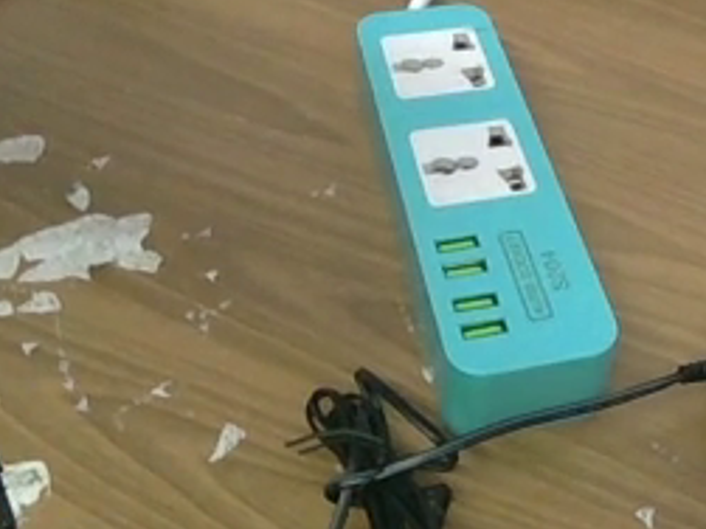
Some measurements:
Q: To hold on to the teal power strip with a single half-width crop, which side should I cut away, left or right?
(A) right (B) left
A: B
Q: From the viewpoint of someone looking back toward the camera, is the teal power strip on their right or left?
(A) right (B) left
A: B
